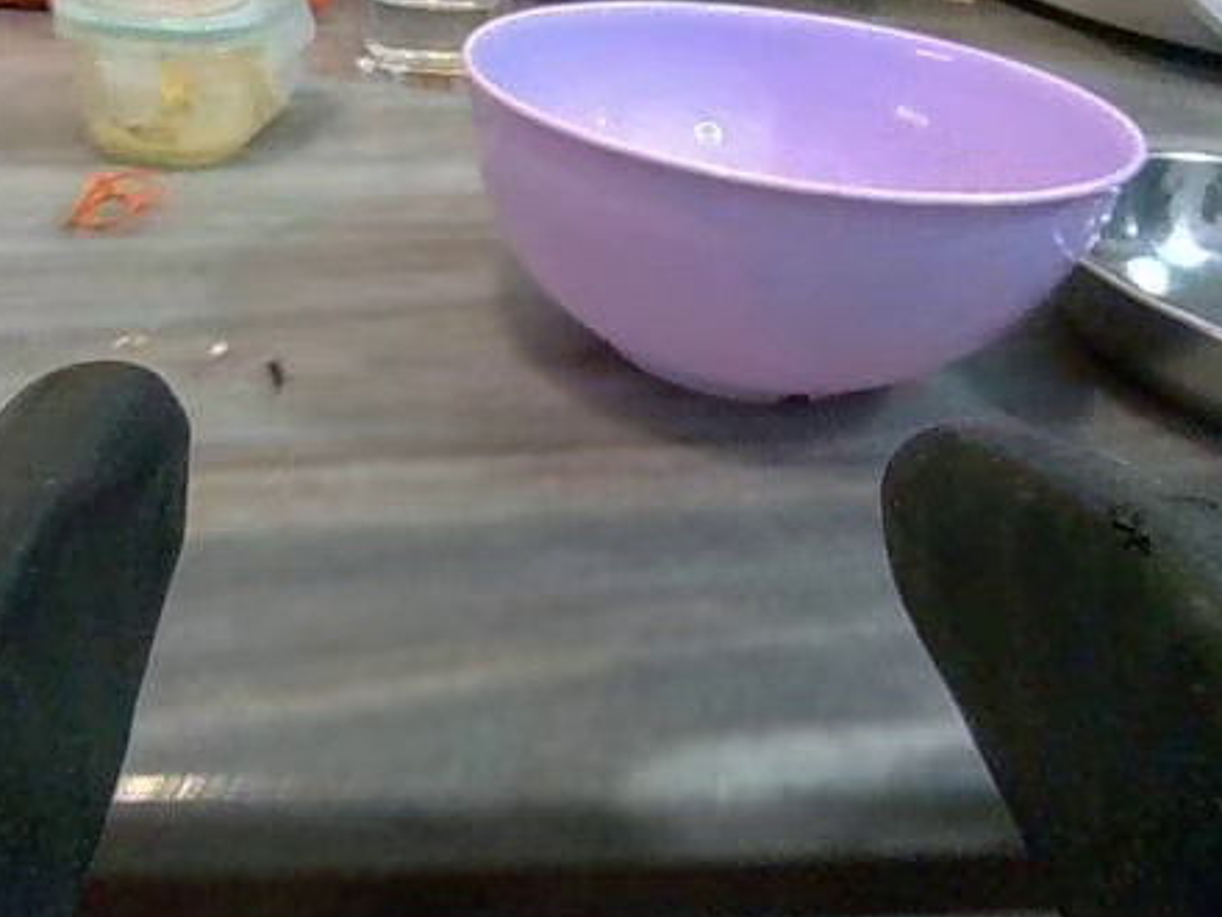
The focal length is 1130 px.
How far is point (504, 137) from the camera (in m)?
0.225
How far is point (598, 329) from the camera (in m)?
0.242
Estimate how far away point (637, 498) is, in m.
0.213
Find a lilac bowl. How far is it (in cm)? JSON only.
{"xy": [792, 198], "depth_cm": 18.7}
